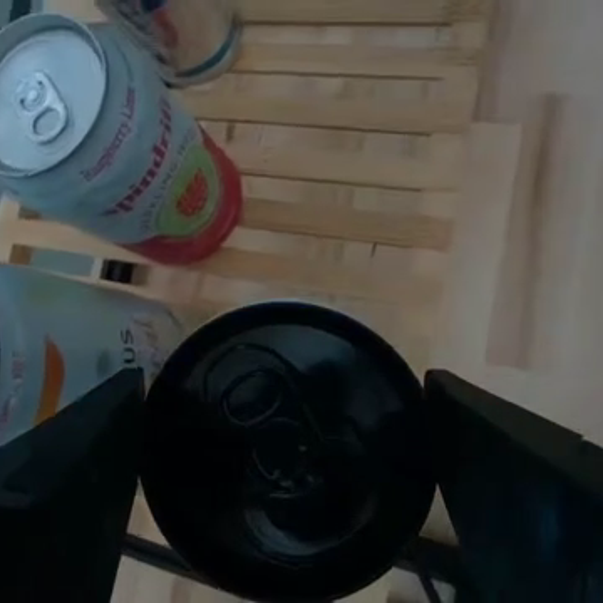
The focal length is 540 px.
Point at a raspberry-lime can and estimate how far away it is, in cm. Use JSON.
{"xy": [89, 143], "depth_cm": 16.0}
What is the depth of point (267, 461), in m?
0.098
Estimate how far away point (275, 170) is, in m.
0.263
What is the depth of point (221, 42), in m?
0.259
